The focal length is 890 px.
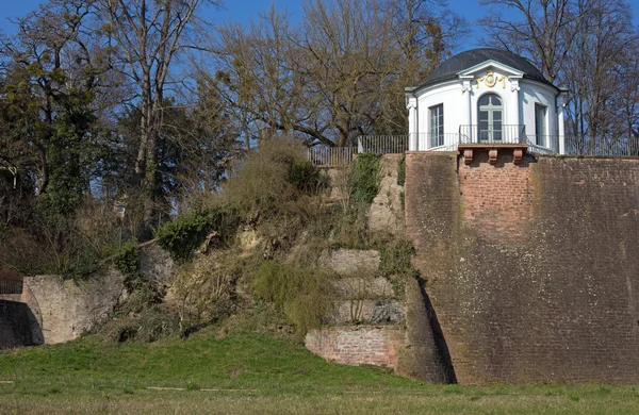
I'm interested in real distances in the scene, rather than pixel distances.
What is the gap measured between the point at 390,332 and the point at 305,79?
47.6 ft

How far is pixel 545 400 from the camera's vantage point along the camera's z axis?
16984 millimetres

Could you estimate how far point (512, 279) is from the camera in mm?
26750

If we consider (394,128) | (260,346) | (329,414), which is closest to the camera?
(329,414)

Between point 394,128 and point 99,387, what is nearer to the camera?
point 99,387

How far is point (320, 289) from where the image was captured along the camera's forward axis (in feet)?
84.2

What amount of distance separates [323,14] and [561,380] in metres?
18.0

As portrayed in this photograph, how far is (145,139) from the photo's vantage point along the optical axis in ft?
117

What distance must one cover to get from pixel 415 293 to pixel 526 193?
5.28m

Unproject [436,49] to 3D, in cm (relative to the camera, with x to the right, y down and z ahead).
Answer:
(527, -714, 4041)

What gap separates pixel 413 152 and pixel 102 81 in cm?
1615

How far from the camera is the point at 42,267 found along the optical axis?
2812cm

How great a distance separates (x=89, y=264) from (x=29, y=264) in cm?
257

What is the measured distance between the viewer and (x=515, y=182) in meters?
28.2

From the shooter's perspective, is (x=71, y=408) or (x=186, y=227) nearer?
(x=71, y=408)

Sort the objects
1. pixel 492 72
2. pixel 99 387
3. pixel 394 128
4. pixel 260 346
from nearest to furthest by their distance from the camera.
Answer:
pixel 99 387
pixel 260 346
pixel 492 72
pixel 394 128

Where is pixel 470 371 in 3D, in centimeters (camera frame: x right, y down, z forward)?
(424, 463, 2517)

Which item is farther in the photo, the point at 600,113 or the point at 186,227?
the point at 600,113

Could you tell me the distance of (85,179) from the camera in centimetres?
3356

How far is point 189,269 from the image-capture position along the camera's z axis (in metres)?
27.9

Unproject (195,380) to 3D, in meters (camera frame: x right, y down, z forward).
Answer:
(-2.93, 4.09, 21.14)

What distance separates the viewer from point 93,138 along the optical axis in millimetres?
34750

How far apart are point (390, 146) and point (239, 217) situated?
6.33 meters
